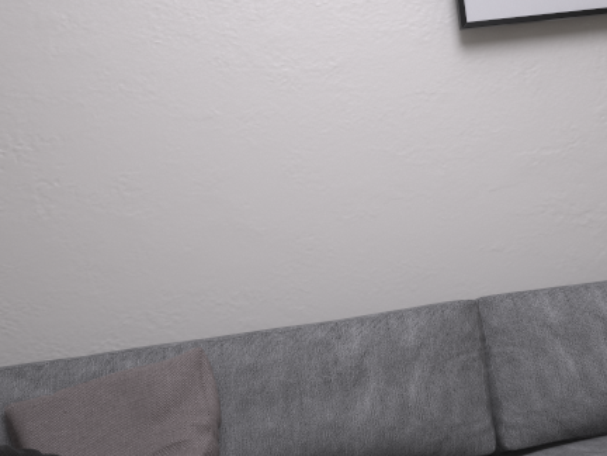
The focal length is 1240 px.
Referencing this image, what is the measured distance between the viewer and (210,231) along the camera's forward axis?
9.43ft

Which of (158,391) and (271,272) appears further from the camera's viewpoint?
(271,272)

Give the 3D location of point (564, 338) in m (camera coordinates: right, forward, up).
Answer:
(0.54, 2.57, -0.23)

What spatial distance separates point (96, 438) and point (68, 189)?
2.20ft

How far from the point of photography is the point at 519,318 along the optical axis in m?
2.60

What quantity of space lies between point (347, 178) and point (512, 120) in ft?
1.36

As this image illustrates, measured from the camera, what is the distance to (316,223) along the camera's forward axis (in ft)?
9.47

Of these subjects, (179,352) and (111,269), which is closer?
(179,352)

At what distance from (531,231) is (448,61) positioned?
0.45 m

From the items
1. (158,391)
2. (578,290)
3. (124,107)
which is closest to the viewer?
(158,391)

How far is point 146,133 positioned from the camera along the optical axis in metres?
2.86

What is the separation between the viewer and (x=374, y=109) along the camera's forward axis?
9.49 feet

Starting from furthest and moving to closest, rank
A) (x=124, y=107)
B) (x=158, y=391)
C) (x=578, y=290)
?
1. (x=124, y=107)
2. (x=578, y=290)
3. (x=158, y=391)

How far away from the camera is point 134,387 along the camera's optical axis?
96.3 inches

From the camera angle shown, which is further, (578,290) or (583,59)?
(583,59)

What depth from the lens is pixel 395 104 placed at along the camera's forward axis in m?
2.90

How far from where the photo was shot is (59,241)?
2.85 metres

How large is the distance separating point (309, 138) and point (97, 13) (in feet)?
1.80

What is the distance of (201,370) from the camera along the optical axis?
2.48 meters

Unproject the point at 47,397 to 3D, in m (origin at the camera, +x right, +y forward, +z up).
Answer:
(-0.49, 2.47, -0.32)

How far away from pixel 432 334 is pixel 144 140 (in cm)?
81

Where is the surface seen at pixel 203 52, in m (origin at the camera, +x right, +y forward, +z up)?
(-0.23, 2.87, 0.40)

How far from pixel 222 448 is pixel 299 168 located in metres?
0.71
